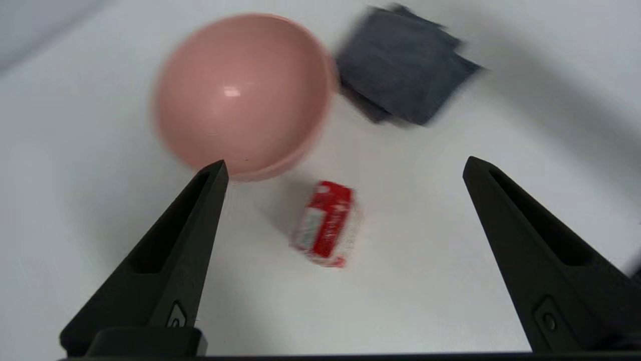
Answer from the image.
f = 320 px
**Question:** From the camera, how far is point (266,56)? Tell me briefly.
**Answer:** It's roughly 315 mm from the lens.

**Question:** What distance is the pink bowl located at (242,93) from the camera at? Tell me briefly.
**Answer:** 327 mm.

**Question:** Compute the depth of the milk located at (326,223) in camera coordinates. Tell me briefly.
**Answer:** 208 mm or so.

